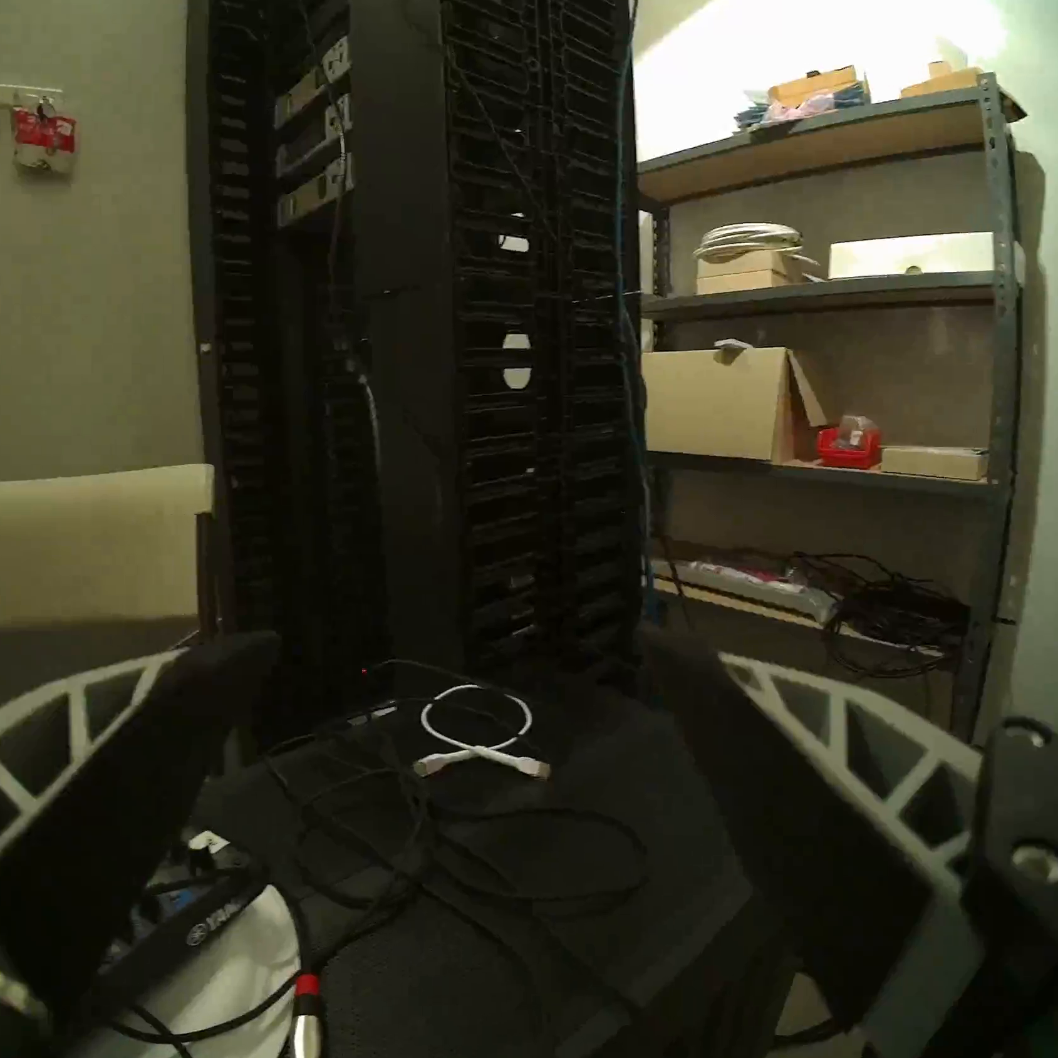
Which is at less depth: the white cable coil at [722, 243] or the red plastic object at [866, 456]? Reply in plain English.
Between the white cable coil at [722, 243] and the red plastic object at [866, 456], the lens is nearest to the red plastic object.
